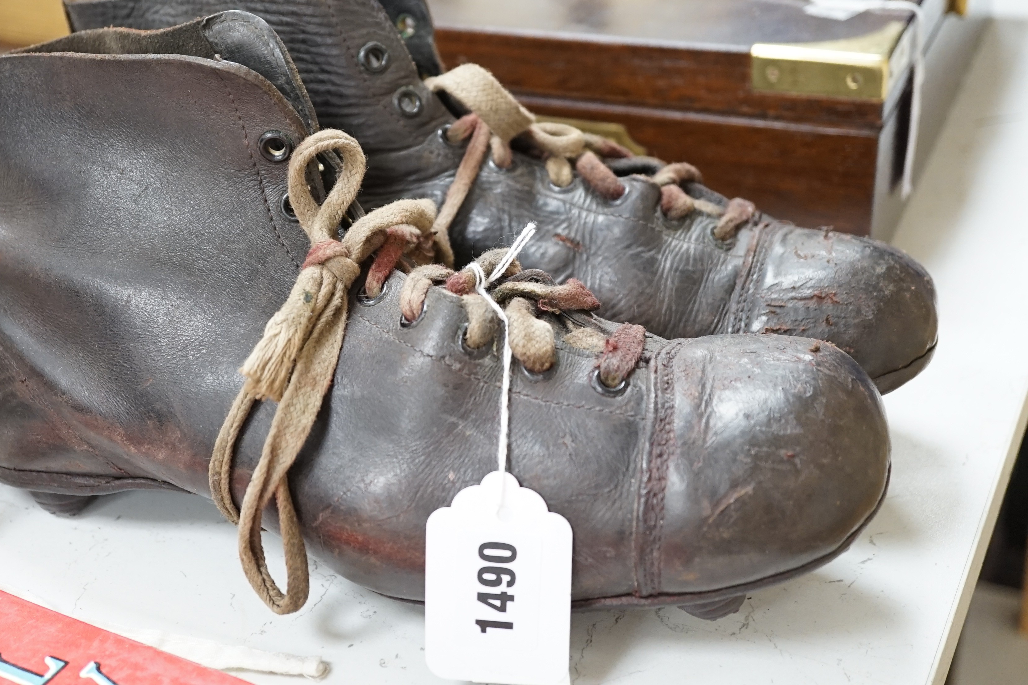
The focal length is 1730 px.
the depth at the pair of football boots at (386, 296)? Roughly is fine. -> 0.49 metres.
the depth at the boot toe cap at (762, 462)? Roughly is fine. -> 0.45 metres.
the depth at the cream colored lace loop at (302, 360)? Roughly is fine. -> 0.48 metres.
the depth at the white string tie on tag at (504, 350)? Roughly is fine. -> 0.47 metres.
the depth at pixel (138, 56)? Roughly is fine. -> 0.49 metres.
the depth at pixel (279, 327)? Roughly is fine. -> 0.47 metres.
